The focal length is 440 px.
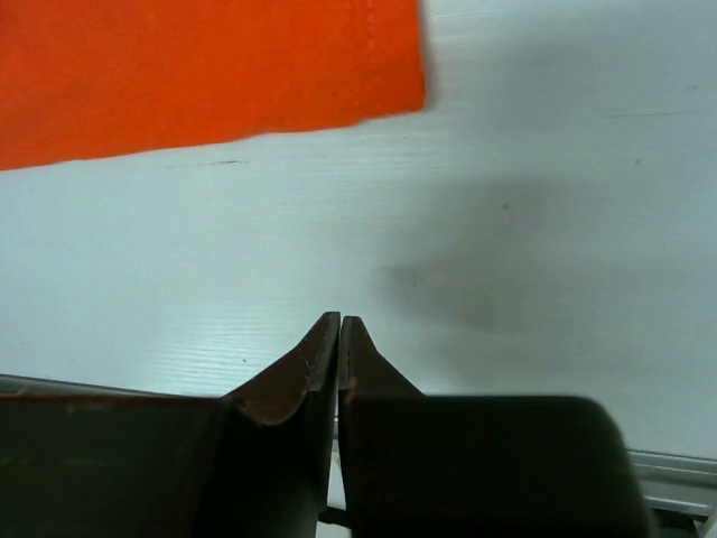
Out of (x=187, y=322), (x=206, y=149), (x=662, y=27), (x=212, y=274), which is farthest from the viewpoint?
(x=187, y=322)

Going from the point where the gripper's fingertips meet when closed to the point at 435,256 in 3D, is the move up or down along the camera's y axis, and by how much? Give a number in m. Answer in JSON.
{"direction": "up", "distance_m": 0.024}

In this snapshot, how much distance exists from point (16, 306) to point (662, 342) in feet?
1.14

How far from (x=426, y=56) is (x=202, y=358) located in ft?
0.66

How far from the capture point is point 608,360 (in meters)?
0.19

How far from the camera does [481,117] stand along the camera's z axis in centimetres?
13.9

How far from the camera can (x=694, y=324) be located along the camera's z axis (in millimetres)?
166

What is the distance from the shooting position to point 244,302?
0.712 ft

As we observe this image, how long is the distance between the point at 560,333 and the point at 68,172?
224 mm

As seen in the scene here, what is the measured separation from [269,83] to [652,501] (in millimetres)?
279

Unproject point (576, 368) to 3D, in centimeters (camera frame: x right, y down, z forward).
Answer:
(9.6, 4.1, 19.3)

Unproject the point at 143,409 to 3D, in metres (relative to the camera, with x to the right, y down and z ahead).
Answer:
(-0.017, 0.010, 0.034)

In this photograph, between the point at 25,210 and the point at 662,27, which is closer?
the point at 662,27

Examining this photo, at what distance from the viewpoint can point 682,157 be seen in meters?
0.13

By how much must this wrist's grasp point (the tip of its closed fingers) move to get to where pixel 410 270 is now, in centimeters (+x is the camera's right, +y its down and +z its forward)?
(2.8, -1.9, 3.2)

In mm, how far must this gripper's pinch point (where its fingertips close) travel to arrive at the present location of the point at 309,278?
53

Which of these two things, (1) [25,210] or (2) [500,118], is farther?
(1) [25,210]

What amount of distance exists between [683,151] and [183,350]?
0.816 feet

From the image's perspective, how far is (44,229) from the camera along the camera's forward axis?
0.22m

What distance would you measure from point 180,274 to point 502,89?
16.5 cm

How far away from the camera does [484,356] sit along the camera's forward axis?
201 millimetres

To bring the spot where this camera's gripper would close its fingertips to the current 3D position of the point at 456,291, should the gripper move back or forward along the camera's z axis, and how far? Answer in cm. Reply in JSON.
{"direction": "forward", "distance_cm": 3.3}

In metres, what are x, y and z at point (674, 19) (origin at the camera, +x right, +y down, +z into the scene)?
(0.082, -0.067, 0.113)

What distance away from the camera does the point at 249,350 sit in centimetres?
23.9

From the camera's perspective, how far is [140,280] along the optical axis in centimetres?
22.5

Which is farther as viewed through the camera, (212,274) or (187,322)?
(187,322)

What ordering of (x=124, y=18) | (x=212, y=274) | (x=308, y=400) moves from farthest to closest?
(x=212, y=274), (x=124, y=18), (x=308, y=400)
